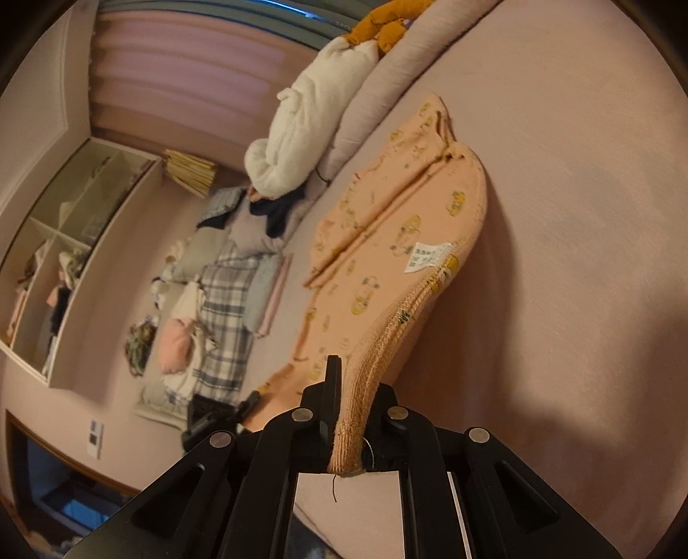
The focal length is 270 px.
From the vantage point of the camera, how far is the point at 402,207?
0.978 ft

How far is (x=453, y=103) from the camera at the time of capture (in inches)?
10.19

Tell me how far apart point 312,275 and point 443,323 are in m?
0.322

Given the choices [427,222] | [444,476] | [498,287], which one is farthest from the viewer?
[427,222]

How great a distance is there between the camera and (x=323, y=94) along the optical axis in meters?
0.519

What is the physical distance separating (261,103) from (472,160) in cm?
154.0

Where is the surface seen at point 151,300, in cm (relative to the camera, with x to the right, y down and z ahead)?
(-118.9, 2.8, 133.2)

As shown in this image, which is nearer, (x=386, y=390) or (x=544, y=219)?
(x=386, y=390)

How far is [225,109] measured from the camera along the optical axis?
47.84 inches

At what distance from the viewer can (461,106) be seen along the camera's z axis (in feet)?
0.792

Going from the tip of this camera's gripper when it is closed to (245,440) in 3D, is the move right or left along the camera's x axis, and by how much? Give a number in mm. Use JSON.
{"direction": "left", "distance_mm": 31}

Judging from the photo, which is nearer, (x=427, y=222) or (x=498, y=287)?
(x=498, y=287)

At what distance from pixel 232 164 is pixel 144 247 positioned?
845 millimetres

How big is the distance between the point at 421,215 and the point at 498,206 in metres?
0.101

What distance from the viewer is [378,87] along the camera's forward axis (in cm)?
43.4

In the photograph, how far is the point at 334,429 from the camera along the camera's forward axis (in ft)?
0.243

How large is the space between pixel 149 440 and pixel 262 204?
1399mm

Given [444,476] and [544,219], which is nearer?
[444,476]

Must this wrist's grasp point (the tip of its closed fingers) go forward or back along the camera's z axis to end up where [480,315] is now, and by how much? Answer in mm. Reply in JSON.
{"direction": "forward", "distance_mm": 23}

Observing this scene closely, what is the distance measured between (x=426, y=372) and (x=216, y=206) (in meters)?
1.658

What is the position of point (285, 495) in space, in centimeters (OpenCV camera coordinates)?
(-1.4, 4.8, 4.9)

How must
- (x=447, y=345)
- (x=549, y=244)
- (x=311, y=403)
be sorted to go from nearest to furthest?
(x=311, y=403) < (x=549, y=244) < (x=447, y=345)

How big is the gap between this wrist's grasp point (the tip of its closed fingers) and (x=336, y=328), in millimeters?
212

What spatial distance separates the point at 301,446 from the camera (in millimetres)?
70

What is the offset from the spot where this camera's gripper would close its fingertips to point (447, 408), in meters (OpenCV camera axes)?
(0.065, 0.035, 0.018)

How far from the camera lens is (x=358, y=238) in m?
0.378

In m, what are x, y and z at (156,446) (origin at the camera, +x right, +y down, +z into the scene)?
(-1.044, 0.849, 1.027)
